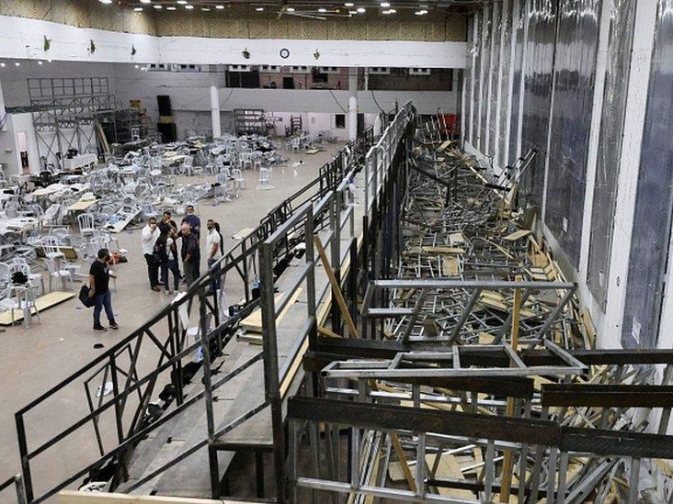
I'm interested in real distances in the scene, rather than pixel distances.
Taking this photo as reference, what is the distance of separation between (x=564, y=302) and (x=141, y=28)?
30316mm

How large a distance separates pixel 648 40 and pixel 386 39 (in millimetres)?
26780

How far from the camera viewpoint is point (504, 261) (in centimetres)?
1160

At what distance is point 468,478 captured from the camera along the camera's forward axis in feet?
19.3

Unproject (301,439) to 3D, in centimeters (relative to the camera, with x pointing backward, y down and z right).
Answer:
(-644, 191, -36)

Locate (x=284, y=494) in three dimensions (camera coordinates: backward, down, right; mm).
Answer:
(-4037, 1546, -328)

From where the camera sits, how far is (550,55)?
491 inches

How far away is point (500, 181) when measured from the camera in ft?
58.4

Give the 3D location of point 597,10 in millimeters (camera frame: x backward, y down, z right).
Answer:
(-8865, -3504, 3773)

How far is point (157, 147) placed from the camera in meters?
30.3

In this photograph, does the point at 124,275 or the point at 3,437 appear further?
the point at 124,275

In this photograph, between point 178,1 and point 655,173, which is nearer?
point 655,173

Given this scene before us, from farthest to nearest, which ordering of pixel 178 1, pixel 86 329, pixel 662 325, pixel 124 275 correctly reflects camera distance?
pixel 178 1 > pixel 124 275 > pixel 86 329 > pixel 662 325

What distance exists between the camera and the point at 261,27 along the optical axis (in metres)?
32.3

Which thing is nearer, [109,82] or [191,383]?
[191,383]

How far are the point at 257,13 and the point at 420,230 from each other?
22.0 meters

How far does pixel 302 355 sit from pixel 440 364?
42.9 inches

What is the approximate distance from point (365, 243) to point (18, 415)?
4.83 m

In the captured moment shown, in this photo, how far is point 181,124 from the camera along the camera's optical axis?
39.8 meters

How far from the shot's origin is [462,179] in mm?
20537

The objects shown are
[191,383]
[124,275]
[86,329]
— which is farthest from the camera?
[124,275]

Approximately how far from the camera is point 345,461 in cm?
640

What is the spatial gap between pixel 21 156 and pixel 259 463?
86.7 ft
